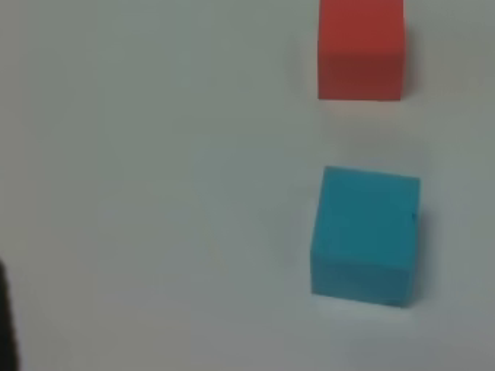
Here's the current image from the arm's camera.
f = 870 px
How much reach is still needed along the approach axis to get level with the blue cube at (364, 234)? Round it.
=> 19 centimetres.
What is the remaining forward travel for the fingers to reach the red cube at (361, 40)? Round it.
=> 27 centimetres.
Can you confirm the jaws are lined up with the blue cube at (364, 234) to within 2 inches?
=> No.
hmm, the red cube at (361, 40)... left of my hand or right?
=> Right.
